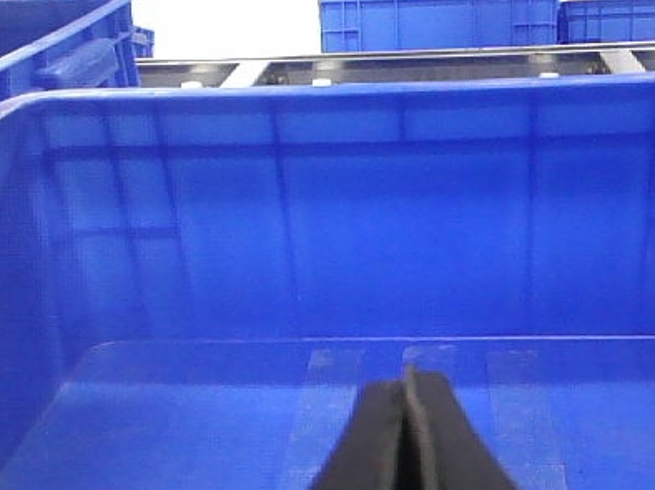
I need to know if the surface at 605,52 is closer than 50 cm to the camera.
no
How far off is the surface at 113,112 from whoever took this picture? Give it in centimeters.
45.7 cm
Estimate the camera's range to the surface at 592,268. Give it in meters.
0.463 m
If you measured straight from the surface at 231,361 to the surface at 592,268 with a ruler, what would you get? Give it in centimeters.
21.9 cm
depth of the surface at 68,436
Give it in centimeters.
45.1 cm
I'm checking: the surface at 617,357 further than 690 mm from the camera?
no
